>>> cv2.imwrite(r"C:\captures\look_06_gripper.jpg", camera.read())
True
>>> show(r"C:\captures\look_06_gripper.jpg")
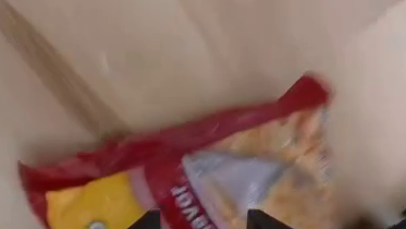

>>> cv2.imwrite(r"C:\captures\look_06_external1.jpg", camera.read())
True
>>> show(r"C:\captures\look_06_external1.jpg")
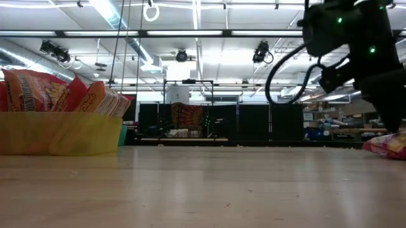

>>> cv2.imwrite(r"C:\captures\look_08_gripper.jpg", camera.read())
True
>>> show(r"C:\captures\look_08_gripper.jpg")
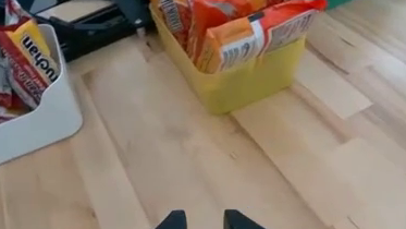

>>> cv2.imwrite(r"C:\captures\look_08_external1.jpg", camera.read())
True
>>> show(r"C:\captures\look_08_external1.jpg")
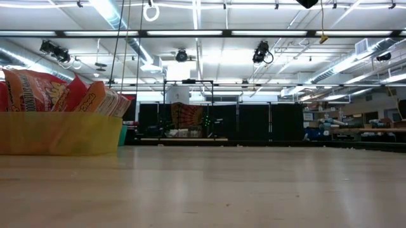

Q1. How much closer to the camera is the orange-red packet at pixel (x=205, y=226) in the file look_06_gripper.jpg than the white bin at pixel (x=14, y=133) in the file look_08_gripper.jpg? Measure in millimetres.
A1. 284

